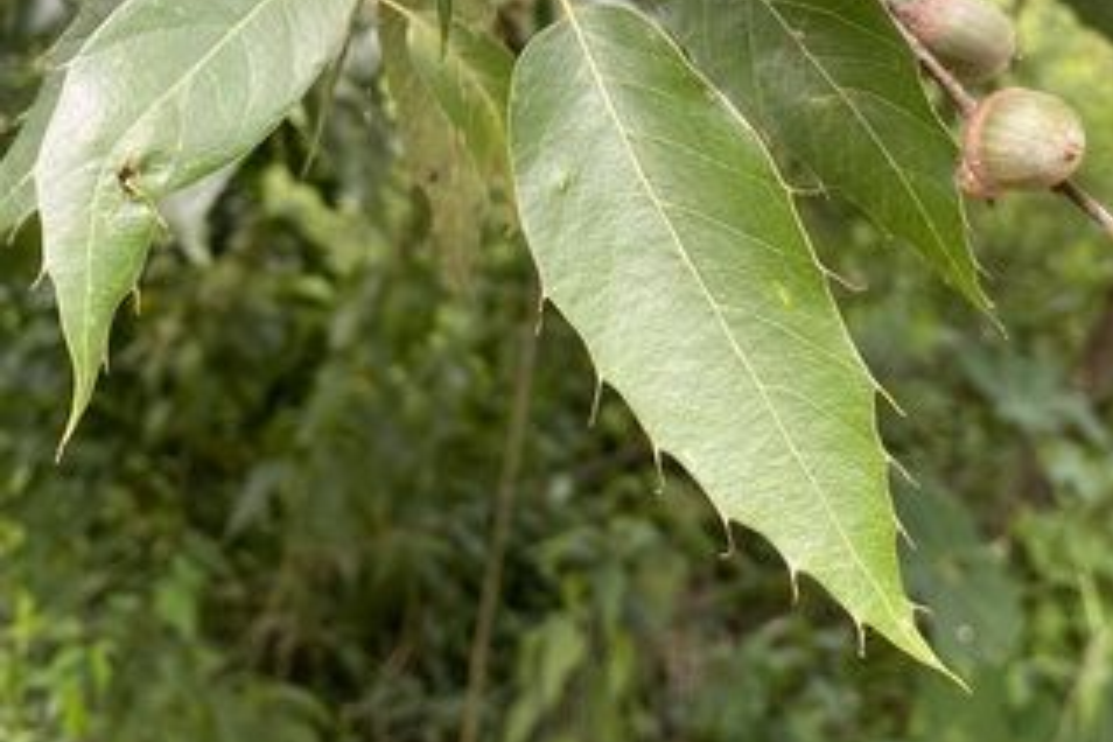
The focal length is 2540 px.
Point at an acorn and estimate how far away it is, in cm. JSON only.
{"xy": [1020, 141], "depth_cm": 32.4}
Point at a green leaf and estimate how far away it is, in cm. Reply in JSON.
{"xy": [701, 302], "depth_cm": 29.8}
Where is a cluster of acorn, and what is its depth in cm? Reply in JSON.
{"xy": [1002, 117], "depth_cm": 32.7}
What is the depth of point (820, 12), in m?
0.34
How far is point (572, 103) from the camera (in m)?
0.32
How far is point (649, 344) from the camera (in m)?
0.29
